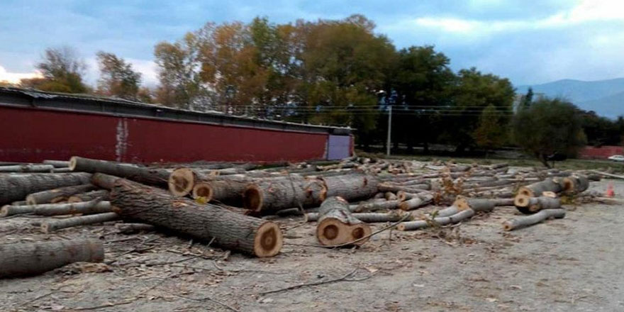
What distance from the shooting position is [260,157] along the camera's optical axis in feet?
93.7

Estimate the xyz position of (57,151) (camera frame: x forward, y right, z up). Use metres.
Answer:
(17.47, -8.59, 0.16)

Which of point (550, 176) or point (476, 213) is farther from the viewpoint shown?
point (550, 176)

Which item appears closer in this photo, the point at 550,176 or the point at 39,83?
the point at 550,176

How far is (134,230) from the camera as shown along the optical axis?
772cm

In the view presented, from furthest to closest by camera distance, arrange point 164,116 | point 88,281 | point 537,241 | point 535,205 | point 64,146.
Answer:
1. point 164,116
2. point 64,146
3. point 535,205
4. point 537,241
5. point 88,281

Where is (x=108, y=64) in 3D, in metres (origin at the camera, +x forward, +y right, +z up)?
(55.94, -21.97, 9.93)

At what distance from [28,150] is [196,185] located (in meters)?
10.2

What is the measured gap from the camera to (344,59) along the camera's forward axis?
55.2 metres

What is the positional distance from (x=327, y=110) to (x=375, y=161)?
21239mm

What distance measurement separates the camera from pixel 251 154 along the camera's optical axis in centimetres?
2772

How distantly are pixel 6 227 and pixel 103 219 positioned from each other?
53.8 inches

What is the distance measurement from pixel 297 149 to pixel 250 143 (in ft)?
16.7

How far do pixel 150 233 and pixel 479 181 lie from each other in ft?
41.7

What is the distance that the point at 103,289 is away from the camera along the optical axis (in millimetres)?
5203

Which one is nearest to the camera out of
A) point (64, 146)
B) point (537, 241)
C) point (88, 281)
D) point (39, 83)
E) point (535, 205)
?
point (88, 281)

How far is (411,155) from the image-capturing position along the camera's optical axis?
173 feet

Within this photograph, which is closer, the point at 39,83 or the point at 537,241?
the point at 537,241

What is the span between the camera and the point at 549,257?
7.62 m

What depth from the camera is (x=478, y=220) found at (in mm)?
11102

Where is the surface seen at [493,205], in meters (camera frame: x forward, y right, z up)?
(12.42, 4.37, -1.18)

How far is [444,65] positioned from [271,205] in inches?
2074

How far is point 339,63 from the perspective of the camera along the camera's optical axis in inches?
2153
